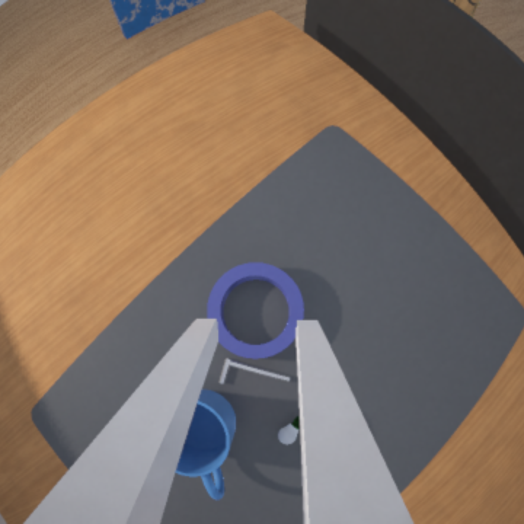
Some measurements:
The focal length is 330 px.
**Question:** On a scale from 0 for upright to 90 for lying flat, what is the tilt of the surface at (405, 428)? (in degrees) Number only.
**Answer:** 90

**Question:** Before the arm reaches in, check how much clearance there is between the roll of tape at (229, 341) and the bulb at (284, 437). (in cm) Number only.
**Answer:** 7.5

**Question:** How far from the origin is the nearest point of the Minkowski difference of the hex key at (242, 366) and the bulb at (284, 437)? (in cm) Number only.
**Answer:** 4.0

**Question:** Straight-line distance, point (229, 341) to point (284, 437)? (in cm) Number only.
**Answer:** 12.2

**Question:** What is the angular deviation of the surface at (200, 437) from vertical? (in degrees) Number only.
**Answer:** 90

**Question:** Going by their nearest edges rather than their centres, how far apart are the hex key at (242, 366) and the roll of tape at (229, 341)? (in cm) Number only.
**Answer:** 0.8

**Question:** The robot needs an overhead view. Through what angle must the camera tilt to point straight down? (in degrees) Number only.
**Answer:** 14

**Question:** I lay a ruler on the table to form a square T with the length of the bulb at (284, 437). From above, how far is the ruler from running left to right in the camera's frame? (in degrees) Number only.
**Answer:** 42

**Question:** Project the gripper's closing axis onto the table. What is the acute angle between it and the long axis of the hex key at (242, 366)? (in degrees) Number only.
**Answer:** 15

